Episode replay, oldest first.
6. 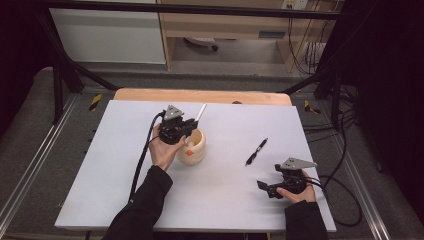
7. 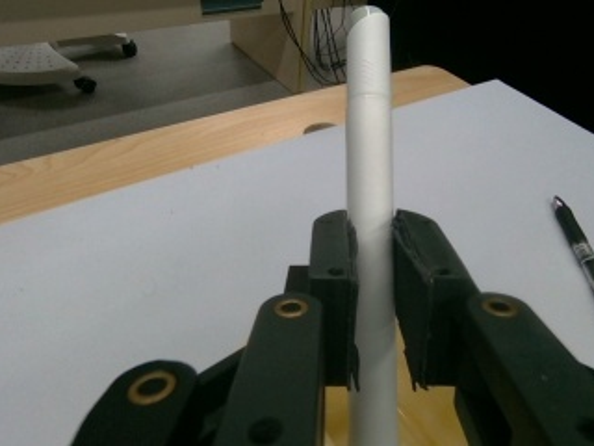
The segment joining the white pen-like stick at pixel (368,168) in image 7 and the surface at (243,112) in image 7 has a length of 36.3 centimetres.
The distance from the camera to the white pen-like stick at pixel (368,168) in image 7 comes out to 9.2 centimetres.
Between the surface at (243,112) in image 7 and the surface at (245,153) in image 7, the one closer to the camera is the surface at (245,153) in image 7.
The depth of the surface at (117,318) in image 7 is 23.4 centimetres.
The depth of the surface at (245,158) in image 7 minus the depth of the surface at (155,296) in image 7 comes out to 9.7 centimetres.
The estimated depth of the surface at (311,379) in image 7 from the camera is 5.3 centimetres.
